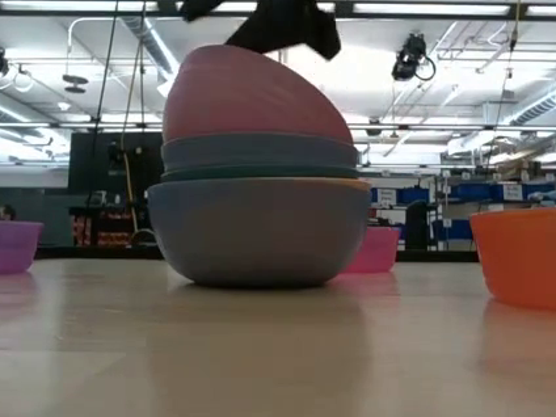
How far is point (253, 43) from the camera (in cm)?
32.2
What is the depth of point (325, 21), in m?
0.351
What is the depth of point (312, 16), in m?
0.358
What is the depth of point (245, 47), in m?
0.321
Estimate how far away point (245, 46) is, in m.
0.322
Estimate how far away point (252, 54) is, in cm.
32.8
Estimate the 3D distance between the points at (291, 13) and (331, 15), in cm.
3.9
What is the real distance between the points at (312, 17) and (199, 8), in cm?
11.8
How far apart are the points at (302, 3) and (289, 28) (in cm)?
2.7
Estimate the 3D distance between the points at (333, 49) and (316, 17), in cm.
2.9
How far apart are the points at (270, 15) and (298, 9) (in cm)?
2.2
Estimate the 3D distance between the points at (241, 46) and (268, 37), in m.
0.021
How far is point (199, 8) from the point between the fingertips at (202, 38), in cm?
3.1
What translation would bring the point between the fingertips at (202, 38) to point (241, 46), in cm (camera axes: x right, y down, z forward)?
2.6, -0.1, 1.9
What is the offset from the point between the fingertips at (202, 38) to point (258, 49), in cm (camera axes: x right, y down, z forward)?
3.8, 0.0, 2.2
